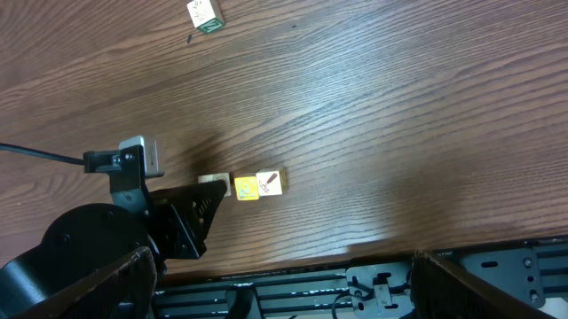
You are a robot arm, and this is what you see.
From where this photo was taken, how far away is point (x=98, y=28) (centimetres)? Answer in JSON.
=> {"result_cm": 42.2}
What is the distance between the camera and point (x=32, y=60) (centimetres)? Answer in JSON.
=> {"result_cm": 46.1}
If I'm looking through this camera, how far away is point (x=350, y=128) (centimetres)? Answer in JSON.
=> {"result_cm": 35.3}
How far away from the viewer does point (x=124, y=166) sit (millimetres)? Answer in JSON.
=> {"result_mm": 273}
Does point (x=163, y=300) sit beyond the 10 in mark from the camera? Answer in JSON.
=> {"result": true}
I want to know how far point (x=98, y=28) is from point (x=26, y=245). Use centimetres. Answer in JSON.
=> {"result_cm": 41.8}
